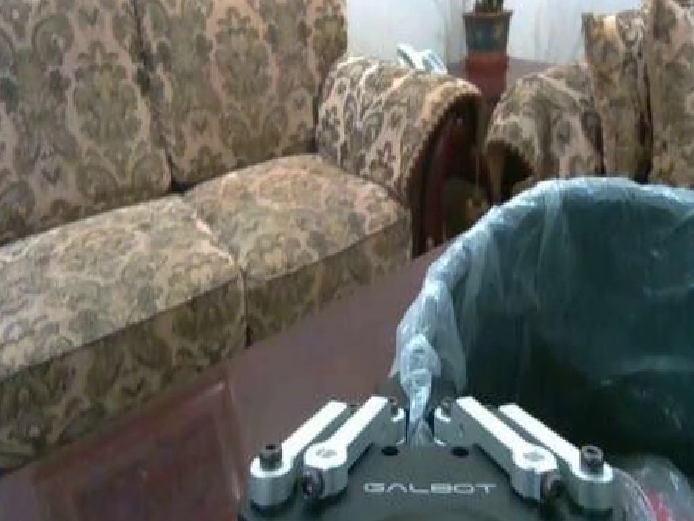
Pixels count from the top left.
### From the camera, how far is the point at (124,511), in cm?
Around 65 cm.

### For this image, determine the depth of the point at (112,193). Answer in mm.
Around 1574 mm.

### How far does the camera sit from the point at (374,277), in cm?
Around 140 cm.

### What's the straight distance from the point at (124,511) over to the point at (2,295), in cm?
Around 79 cm.

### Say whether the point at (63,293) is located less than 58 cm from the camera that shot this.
Nope.

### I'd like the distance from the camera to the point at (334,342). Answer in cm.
Around 86 cm.

